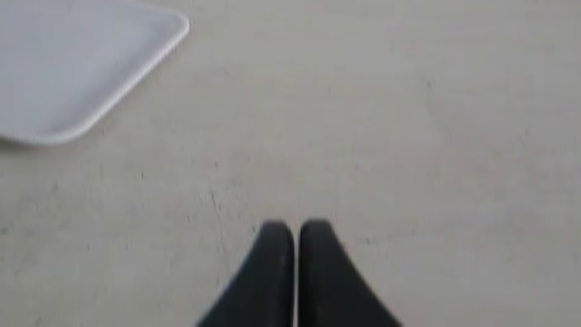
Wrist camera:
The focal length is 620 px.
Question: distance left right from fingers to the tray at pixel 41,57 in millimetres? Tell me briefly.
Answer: 201mm left, more or less.

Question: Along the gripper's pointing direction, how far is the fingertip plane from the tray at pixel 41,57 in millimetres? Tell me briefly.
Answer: Around 373mm forward.

